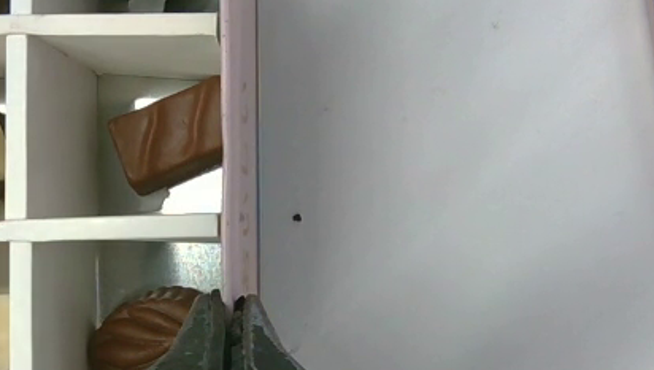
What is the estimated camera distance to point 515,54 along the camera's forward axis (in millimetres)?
225

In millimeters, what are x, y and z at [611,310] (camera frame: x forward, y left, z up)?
(223, -87, -39)

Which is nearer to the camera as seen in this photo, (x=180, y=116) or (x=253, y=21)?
(x=180, y=116)

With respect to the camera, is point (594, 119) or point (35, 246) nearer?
point (35, 246)

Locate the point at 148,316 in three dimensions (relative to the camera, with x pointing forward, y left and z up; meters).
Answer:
(0.172, 0.046, -0.034)

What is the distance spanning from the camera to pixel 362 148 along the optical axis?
21.8 cm

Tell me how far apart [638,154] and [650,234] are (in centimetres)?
2.5

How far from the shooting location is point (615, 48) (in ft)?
0.750

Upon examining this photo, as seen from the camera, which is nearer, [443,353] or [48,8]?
[48,8]

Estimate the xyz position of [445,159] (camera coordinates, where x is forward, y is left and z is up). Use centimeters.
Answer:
(22.1, -3.6, 0.8)

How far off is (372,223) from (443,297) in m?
0.032

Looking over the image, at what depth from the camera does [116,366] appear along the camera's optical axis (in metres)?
0.172

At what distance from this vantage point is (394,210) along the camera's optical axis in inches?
8.58

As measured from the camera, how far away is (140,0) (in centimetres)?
19.2

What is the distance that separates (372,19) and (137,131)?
87 millimetres

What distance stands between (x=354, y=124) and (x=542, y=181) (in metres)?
0.061

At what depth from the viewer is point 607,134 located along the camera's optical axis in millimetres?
227

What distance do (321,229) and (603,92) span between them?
9.7cm

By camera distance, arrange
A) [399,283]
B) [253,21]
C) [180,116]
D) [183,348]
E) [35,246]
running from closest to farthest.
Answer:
[183,348] → [35,246] → [180,116] → [253,21] → [399,283]

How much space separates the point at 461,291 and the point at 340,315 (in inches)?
1.50

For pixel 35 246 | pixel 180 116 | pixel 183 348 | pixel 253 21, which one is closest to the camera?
pixel 183 348

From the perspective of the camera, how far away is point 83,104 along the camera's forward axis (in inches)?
7.03

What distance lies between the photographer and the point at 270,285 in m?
0.212
